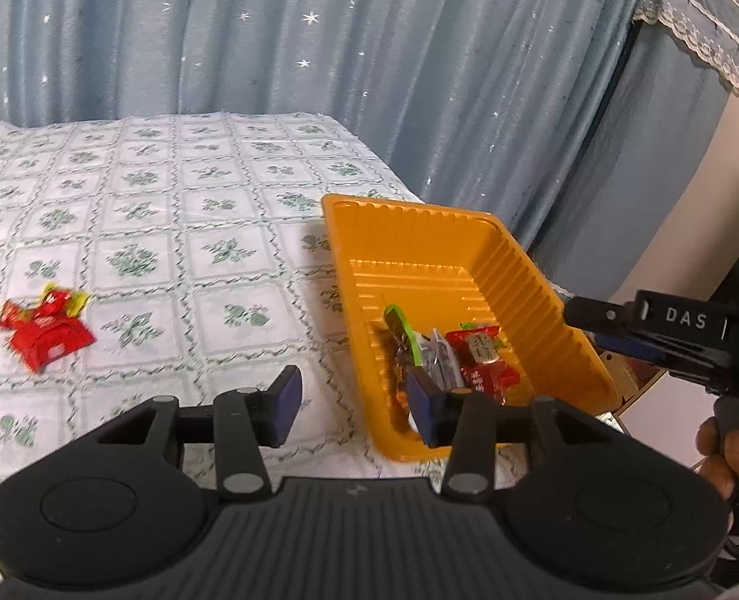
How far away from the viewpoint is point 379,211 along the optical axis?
1.271 feet

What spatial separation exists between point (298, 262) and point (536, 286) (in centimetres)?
24.2

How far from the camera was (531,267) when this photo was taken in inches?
14.58

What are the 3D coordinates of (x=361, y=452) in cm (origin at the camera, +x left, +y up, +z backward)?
(0.5, -10.7, -25.4)

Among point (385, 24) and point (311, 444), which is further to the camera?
point (385, 24)

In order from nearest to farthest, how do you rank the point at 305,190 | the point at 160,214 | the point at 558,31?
the point at 160,214 < the point at 305,190 < the point at 558,31

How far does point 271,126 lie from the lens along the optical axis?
0.646m

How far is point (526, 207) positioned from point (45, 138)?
1.440m

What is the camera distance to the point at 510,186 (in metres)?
1.229

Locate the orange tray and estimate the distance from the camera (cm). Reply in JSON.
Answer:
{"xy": [542, 287], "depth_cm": 35.0}

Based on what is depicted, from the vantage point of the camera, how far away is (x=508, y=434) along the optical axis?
0.092m

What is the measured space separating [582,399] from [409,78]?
862 millimetres

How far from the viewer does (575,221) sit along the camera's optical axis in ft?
3.717

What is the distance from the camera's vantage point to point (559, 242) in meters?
1.210

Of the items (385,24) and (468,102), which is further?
(468,102)

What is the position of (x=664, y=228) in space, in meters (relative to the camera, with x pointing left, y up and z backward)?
(-1.107, 0.249, -1.101)

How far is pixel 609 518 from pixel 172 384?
10.81 inches

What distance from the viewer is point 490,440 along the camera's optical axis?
0.077 metres

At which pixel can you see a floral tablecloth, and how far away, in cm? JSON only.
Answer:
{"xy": [161, 213], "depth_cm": 37.8}
